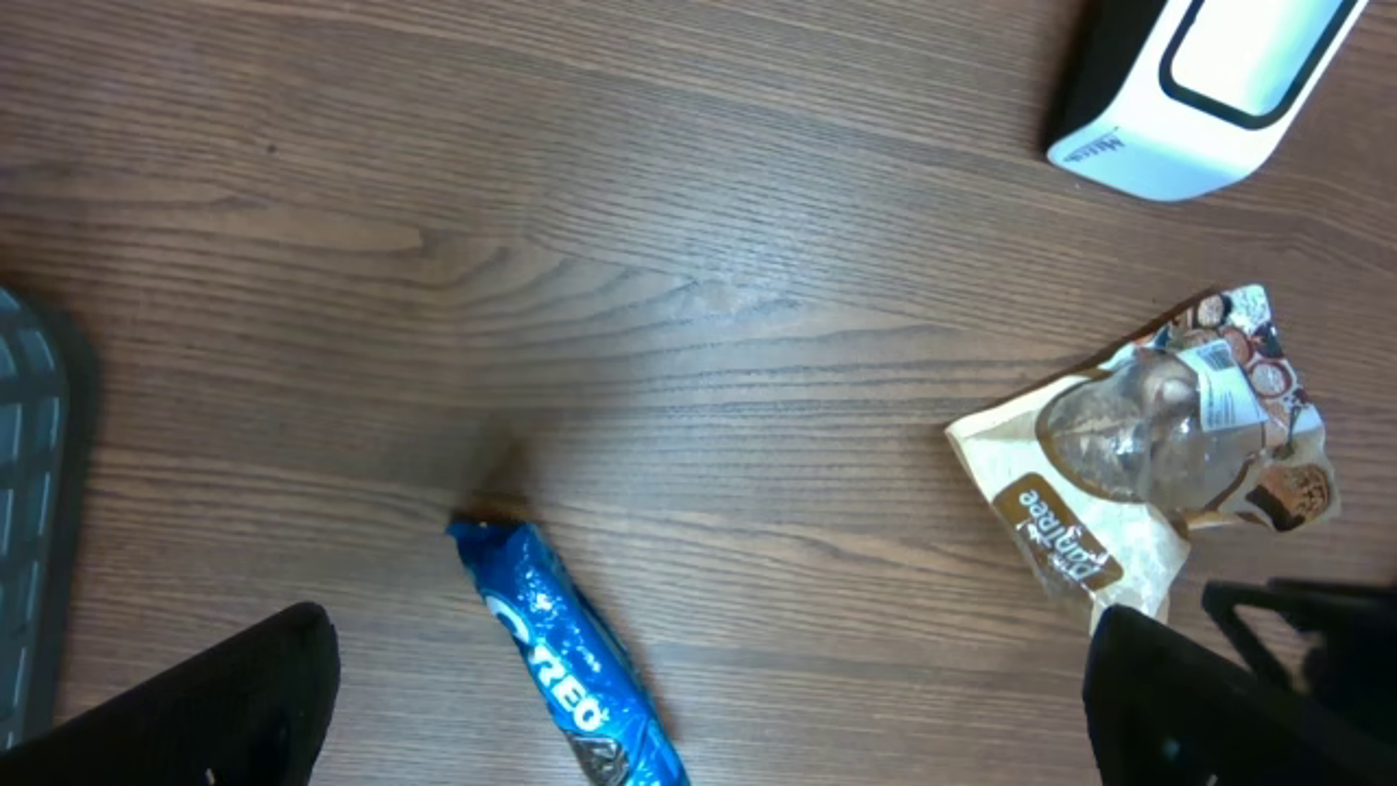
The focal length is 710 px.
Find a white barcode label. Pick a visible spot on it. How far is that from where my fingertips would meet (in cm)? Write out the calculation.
Where the fingertips would meet: at (696, 646), depth ≈ 9.5 cm
White barcode label: at (1230, 407), depth ≈ 41.6 cm
Forward = object depth − fingertip depth = 41.6 − 9.5 = 32.1 cm
Right of the fingertips ≈ 31.3 cm
Down from the fingertips ≈ -2.7 cm
Distance = √(forward² + right² + down²) = √(32.1² + 31.3² + (-2.7)²) = 44.9 cm
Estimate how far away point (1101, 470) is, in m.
0.404
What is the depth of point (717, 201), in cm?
35.7
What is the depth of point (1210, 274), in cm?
41.1
